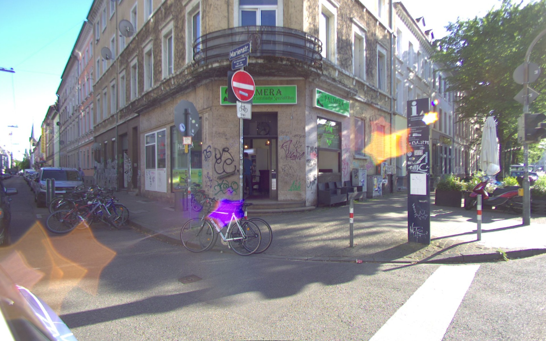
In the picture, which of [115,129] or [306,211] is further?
[115,129]

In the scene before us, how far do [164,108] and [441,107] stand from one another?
24.3m

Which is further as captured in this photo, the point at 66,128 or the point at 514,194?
the point at 66,128

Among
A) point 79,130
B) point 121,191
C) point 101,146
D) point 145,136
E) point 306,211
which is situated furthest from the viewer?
point 79,130

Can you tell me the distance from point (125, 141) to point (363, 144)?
14.8 metres

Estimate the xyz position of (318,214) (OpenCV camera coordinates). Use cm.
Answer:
(152, 135, 867)

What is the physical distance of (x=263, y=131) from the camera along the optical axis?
32.0 feet

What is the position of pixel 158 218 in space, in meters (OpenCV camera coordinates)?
(-3.49, 1.52, 9.01)

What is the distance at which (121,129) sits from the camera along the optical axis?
18.3 meters

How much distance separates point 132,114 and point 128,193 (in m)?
4.50

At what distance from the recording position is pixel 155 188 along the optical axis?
1331 cm

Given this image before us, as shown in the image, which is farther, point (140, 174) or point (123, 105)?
point (123, 105)

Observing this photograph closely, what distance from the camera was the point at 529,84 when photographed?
789 centimetres

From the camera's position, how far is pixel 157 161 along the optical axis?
13.3m

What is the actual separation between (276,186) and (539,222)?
27.0 ft

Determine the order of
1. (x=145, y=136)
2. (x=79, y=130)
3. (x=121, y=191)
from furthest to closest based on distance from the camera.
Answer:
(x=79, y=130)
(x=121, y=191)
(x=145, y=136)

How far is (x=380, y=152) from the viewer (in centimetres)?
1479

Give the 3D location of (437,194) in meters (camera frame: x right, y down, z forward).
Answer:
(9.48, 1.37, 15.94)

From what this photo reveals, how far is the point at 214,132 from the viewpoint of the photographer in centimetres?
934

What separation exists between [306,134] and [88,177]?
25364 mm

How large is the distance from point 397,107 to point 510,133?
1167 cm

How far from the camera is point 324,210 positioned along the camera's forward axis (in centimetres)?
936

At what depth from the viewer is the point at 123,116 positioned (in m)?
17.9
